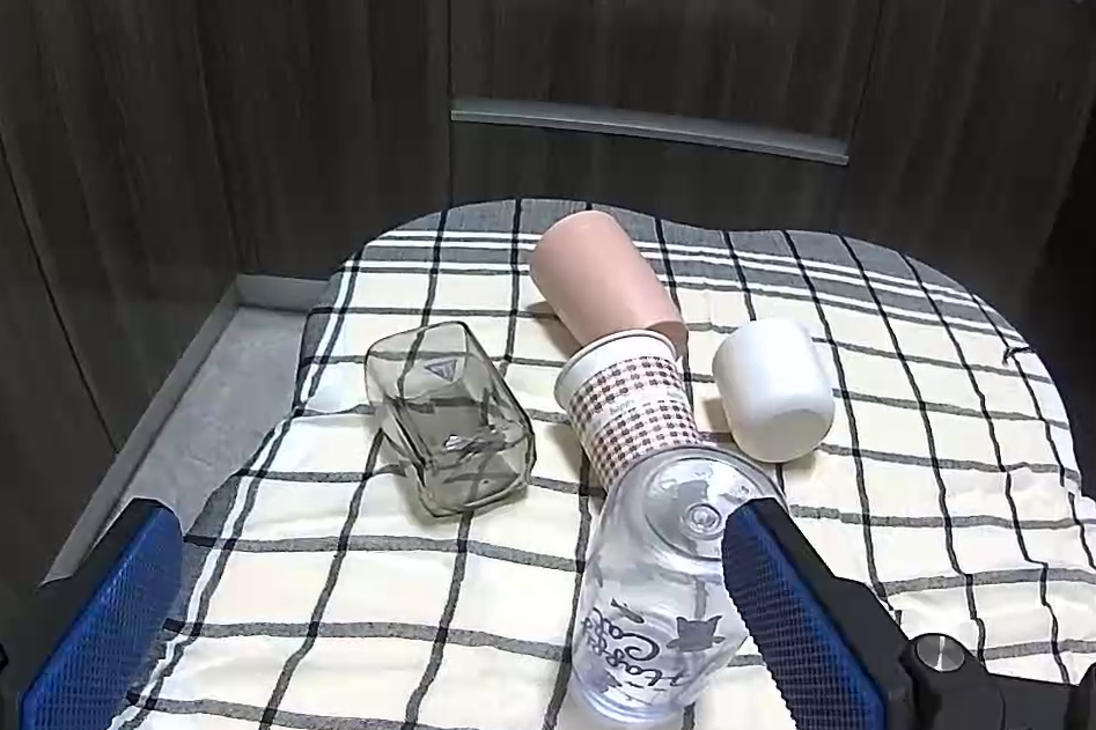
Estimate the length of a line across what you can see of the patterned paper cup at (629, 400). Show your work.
Real size ≈ 6.5 cm
Endpoints: (575, 428), (682, 374)
Apparent size = √((682 − 575)² + (428 − 374)²) = 120 px
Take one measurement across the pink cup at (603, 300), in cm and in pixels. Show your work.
Real size ≈ 6.8 cm
Endpoints: (565, 326), (650, 268)
Apparent size = √((650 − 565)² + (326 − 268)²) = 103 px
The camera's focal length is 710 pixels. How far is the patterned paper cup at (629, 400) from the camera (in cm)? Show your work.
Depth = focal length × real size ÷ apparent size = 710 × 6.5 ÷ 120 = 38.5 cm
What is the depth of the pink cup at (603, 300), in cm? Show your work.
Depth = focal length × real size ÷ apparent size = 710 × 6.8 ÷ 103 = 46.9 cm
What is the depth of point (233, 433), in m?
1.055
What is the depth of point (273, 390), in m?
1.138
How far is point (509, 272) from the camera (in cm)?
55.4
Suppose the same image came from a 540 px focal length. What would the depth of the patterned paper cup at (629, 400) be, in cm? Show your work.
Depth = focal length × real size ÷ apparent size = 540 × 6.5 ÷ 120 = 29.2 cm
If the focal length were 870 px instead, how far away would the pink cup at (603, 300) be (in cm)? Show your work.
Depth = focal length × real size ÷ apparent size = 870 × 6.8 ÷ 103 = 57.4 cm
